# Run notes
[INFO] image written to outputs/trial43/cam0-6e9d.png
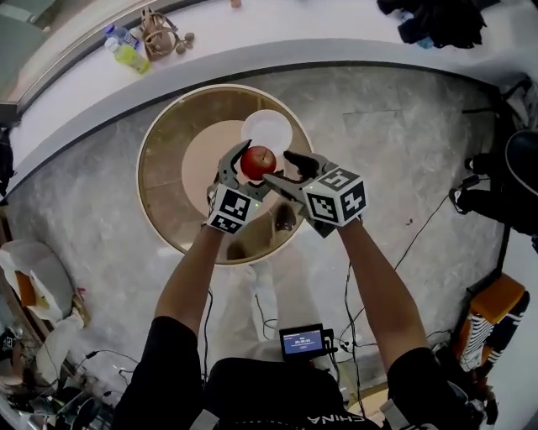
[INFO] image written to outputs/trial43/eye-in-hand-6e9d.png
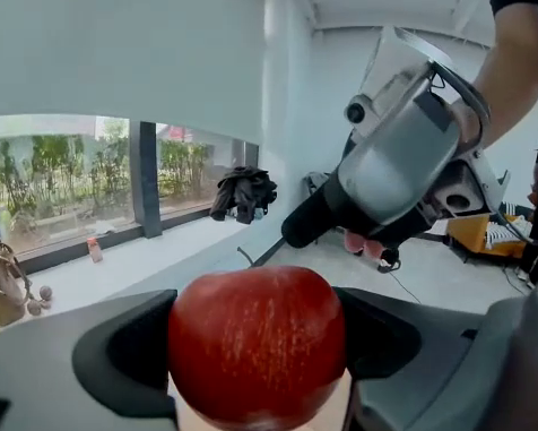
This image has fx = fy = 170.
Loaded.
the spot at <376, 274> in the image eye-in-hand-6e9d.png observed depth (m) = 1.30
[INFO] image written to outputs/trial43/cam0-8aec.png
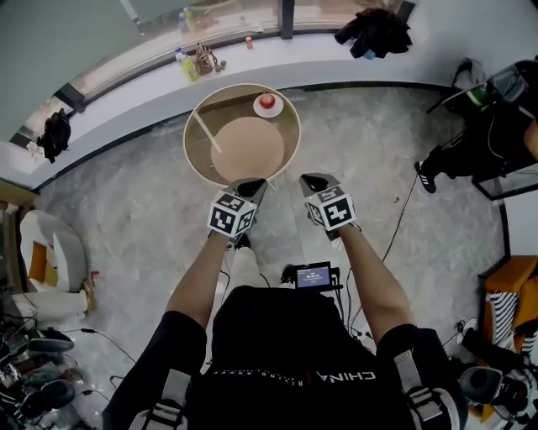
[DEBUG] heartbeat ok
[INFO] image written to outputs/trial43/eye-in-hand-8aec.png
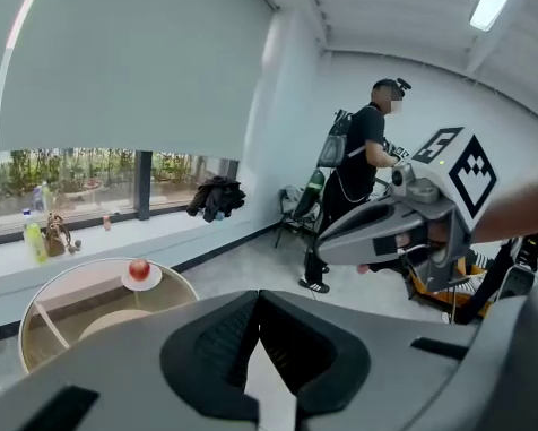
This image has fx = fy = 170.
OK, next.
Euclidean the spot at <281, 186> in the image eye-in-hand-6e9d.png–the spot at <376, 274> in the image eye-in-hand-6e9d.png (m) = 1.13
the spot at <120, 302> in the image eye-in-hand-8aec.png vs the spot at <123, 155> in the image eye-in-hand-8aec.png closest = spot at <120, 302> in the image eye-in-hand-8aec.png
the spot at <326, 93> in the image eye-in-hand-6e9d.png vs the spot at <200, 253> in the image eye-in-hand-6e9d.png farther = spot at <326, 93> in the image eye-in-hand-6e9d.png
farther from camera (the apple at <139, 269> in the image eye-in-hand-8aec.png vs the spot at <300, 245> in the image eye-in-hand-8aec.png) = spot at <300, 245> in the image eye-in-hand-8aec.png
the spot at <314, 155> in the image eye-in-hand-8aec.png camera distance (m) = 2.55
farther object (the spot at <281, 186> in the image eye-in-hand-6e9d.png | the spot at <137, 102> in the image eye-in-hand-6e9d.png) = spot at <281, 186> in the image eye-in-hand-6e9d.png
